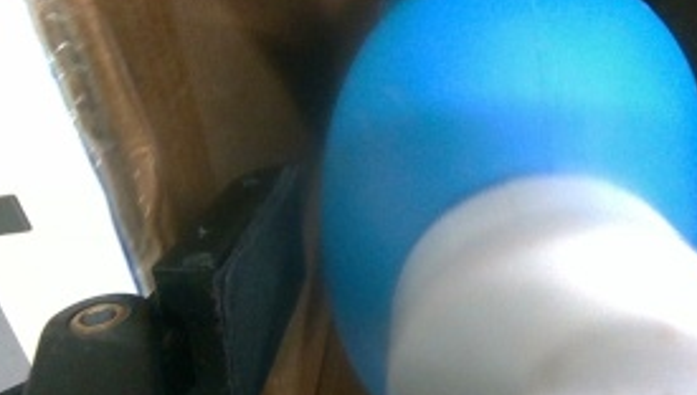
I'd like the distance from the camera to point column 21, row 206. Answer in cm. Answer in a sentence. From the viewpoint of this photo, point column 21, row 206 is 30.0 centimeters away.
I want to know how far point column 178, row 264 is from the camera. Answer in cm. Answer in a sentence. The distance from the camera to point column 178, row 264 is 6.9 centimeters.
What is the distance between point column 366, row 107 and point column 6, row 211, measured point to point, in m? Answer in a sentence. Measured point to point, point column 366, row 107 and point column 6, row 211 are 0.285 meters apart.
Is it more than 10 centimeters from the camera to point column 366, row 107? No.
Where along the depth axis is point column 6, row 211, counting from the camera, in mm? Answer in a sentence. From the viewpoint of this photo, point column 6, row 211 is 303 millimeters away.
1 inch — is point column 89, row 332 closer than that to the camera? No.
